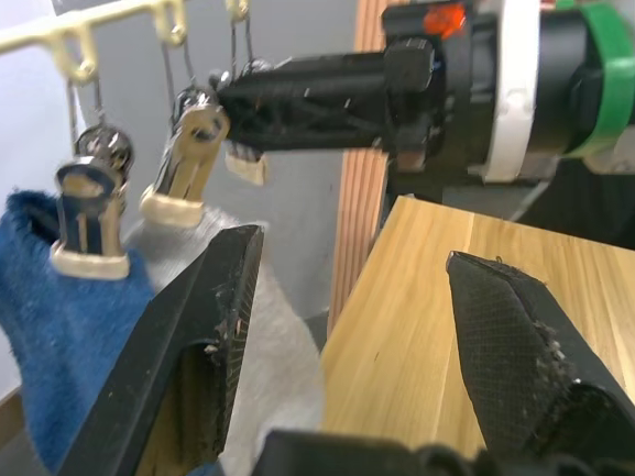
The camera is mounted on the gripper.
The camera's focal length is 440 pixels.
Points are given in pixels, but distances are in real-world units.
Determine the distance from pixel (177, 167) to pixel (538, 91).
~110 mm

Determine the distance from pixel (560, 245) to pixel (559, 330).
~492 mm

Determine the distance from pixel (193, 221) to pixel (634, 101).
~140 mm

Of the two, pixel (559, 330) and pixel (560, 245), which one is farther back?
pixel (560, 245)

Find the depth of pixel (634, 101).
~122 mm

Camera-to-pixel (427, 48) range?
~118 mm

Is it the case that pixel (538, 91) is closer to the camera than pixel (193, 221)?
yes

